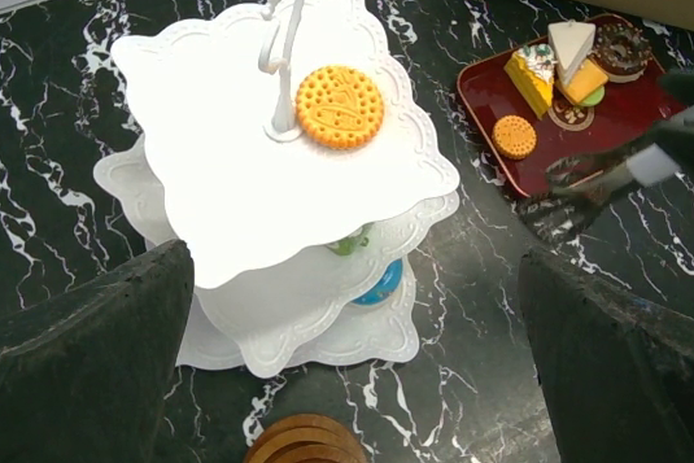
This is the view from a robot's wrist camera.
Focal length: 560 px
depth to the orange biscuit seen at (339, 103) (mm) = 302
greater camera distance (the white stand seen at (221, 184), the dark red tray) = dark red tray
distance from the dark red tray seen at (637, 103) to the orange biscuit seen at (339, 103) (mm) = 472
the orange biscuit seen at (339, 103) width (real) (mm) = 47
